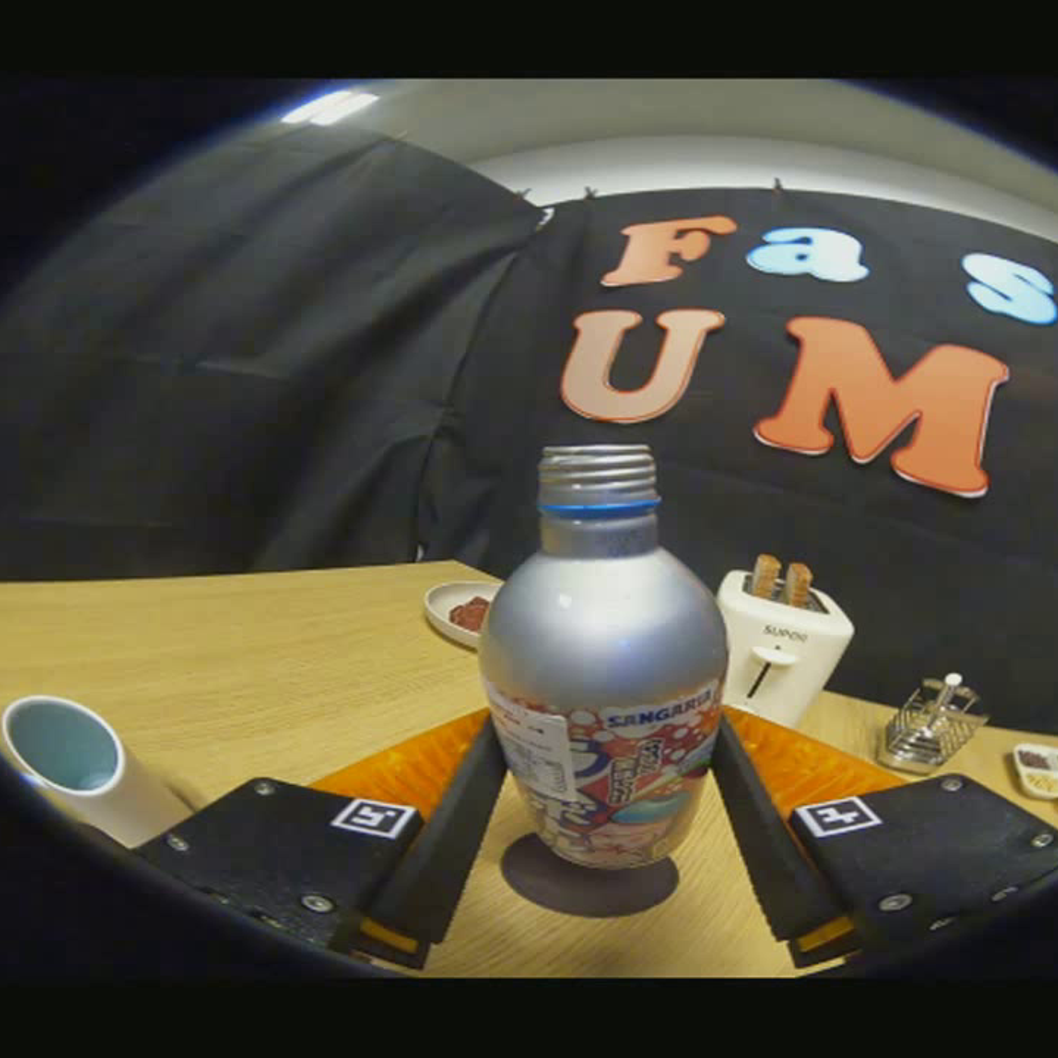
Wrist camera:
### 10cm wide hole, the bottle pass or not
yep

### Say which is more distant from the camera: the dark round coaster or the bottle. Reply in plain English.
Looks like the dark round coaster.

